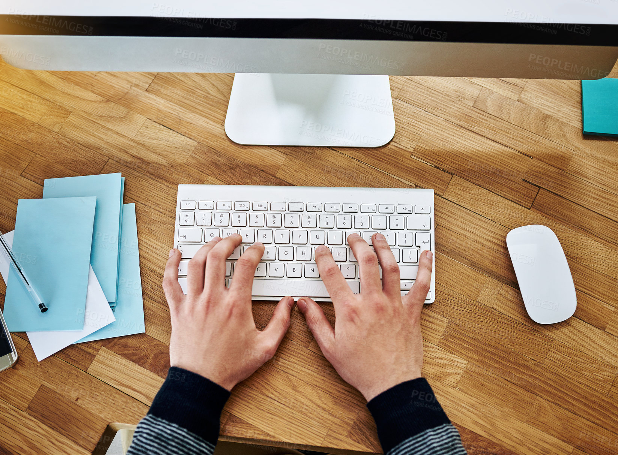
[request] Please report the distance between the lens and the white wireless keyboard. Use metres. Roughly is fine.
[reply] 0.54 metres
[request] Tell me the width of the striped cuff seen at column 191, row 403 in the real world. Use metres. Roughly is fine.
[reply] 0.07 metres
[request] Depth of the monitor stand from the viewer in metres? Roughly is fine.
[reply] 0.58 metres
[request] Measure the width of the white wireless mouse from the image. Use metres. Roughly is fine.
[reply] 0.06 metres
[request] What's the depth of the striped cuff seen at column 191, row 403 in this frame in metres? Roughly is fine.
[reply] 0.48 metres
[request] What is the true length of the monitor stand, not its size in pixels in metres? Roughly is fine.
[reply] 0.20 metres
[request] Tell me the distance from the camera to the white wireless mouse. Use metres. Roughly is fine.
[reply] 0.54 metres
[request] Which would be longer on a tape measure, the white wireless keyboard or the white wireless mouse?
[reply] the white wireless keyboard
